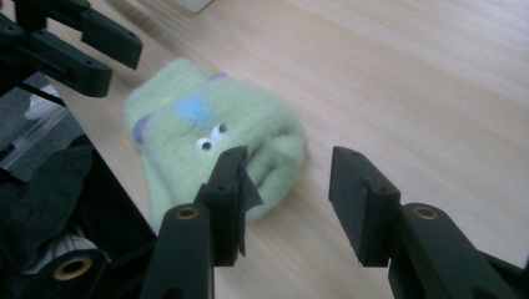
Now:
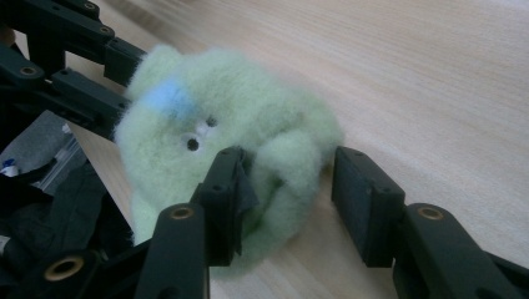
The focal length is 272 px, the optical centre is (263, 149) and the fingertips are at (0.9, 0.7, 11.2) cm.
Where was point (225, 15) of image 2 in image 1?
[219, 32]
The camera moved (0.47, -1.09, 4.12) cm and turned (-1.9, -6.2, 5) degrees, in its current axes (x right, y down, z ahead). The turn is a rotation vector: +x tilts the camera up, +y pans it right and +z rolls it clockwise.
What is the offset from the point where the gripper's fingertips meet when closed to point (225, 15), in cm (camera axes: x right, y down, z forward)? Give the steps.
In image 1: (219, 32)
Lens distortion: small
Without the rotation = (219, 32) rotated by (1.9, 6.2, -5) degrees = (238, 26)
Disparity in x = 238 - 225 = 13 px
Pixels from centre = 238 - 263 = -25 px
Depth = (focal length * move right - pixels from centre * move ahead) / disparity = (272 * 0.47 - (-25) * 4.12) / 13 = (127.84 - (-103)) / 13 = 230.84 / 13 = 17.8 cm
Right of the camera = (x - centre x) * depth / focal length = (225 - 263) * 17.8 / 272 = -2.5 cm
Down from the camera = (y - centre y) * depth / focal length = (15 - 149) * 17.8 / 272 = -8.8 cm
Offset = (right, down, depth) - fingertips = (-2.5, -8.8, 17.8) - (0.9, 0.7, 11.2) = (-3.4, -9.5, 6.6) cm
Would closing now pinch that exact spot? no
